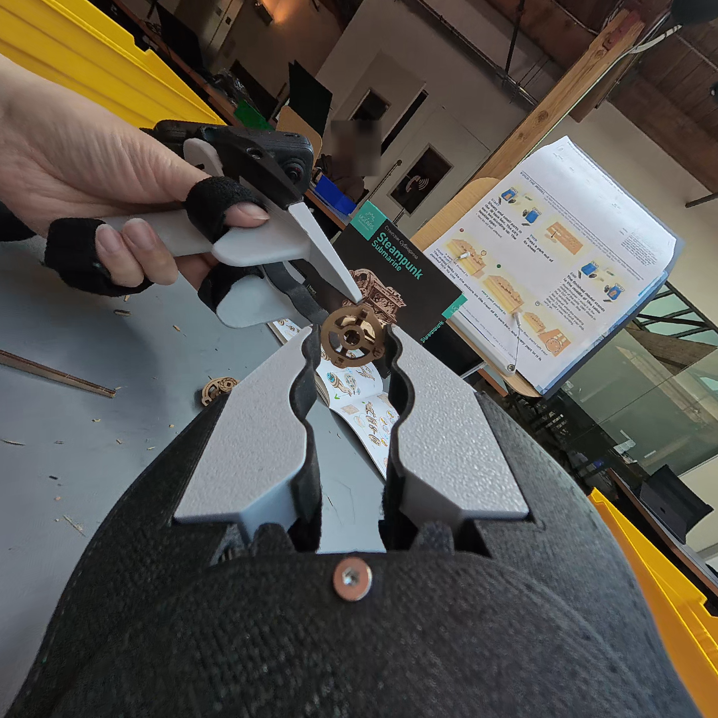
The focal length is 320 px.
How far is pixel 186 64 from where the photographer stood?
1.943 m

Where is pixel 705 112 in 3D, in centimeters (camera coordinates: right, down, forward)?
(306.2, -217.4, 281.7)

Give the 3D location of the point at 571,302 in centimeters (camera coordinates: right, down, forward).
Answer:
(34.1, -9.0, 51.4)

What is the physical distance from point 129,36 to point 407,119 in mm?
4758

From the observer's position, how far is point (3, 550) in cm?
11.8

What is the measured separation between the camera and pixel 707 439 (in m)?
3.674

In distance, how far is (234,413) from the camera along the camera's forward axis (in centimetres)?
8.7

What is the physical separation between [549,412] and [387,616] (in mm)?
5210

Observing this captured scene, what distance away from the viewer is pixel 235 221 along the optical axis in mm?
169

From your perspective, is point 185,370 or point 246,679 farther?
point 185,370

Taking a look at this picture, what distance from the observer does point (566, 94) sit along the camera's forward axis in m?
2.264

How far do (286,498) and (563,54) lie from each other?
4993 millimetres

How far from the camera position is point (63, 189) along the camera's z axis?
159 mm

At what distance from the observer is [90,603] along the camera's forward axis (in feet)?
0.168

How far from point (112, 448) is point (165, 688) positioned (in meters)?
0.164

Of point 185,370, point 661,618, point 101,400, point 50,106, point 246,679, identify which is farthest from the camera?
point 661,618

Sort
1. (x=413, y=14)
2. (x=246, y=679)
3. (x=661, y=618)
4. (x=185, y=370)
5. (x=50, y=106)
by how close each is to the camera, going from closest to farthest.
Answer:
(x=246, y=679) → (x=50, y=106) → (x=185, y=370) → (x=661, y=618) → (x=413, y=14)

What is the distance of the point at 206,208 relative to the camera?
0.159 meters

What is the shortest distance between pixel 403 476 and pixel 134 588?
0.168 ft

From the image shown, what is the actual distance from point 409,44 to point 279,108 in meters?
2.395

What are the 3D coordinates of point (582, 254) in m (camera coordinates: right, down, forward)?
(0.361, -0.169, 0.517)

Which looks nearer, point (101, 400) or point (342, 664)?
point (342, 664)
